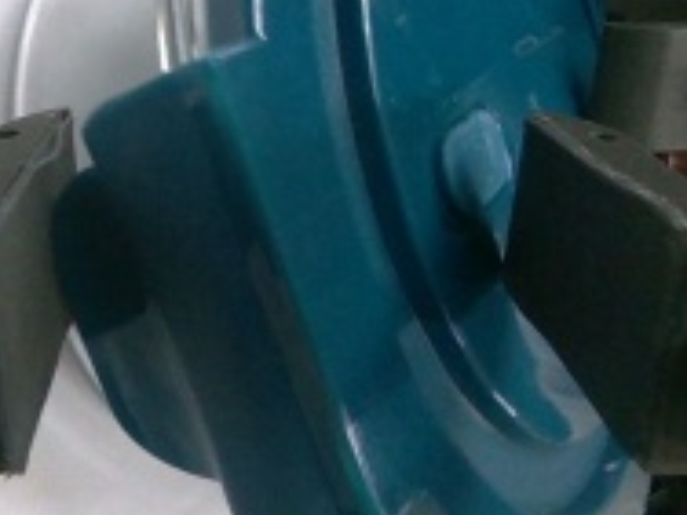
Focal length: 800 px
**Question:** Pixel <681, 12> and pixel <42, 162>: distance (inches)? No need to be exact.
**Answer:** 7 in

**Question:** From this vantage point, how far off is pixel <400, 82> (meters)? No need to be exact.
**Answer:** 0.10 m

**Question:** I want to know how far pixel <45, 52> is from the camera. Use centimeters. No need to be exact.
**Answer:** 14 cm

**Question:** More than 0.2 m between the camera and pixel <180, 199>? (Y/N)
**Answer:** N

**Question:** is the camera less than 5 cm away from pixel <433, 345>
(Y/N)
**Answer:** N

